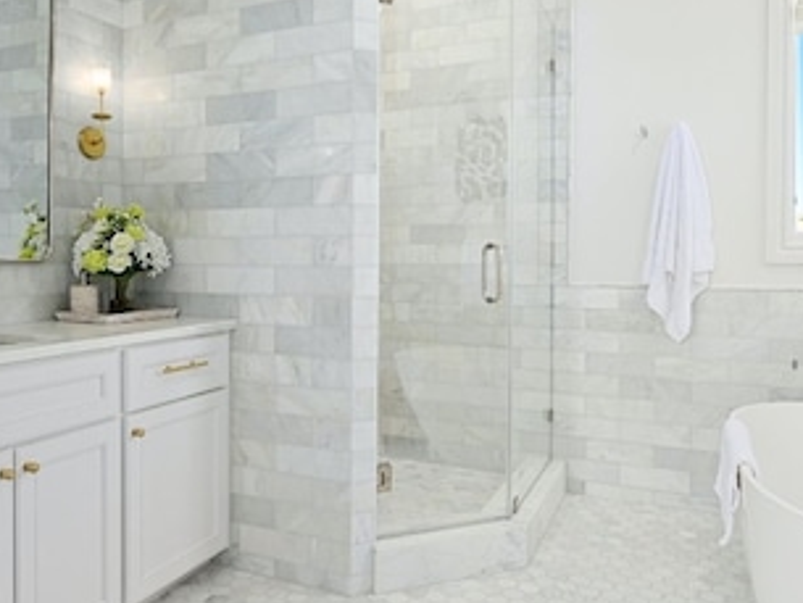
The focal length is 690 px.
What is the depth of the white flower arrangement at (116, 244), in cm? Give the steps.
Endpoints: (71, 254), (171, 254)
Real size ≈ 35.7 cm
Apparent size = 171 - 71 = 100 px
Depth = focal length × real size / apparent size = 690 × 35.7 / 100 = 246.3 cm
